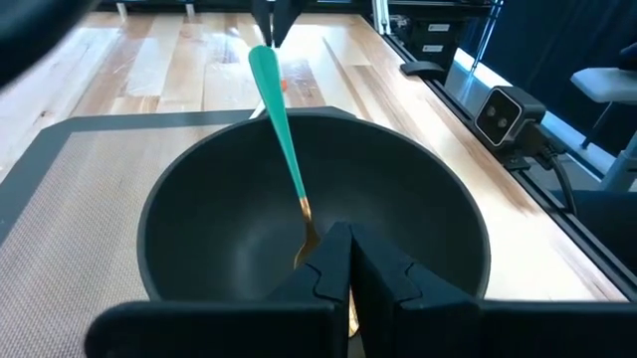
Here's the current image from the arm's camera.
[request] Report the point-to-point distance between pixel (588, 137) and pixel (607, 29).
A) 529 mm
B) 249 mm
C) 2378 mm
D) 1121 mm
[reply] A) 529 mm
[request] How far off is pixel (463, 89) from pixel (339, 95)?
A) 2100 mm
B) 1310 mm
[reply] A) 2100 mm
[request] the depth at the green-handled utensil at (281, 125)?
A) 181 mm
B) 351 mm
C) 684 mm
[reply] A) 181 mm
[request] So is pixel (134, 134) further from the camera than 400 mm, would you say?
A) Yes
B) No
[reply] B) No
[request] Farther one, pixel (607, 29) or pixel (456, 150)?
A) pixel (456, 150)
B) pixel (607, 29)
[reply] B) pixel (607, 29)
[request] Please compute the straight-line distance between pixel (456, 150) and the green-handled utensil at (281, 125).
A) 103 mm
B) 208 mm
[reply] B) 208 mm
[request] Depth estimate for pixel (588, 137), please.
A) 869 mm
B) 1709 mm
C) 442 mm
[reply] B) 1709 mm
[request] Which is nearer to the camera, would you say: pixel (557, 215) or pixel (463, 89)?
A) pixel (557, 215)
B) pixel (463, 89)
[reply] A) pixel (557, 215)
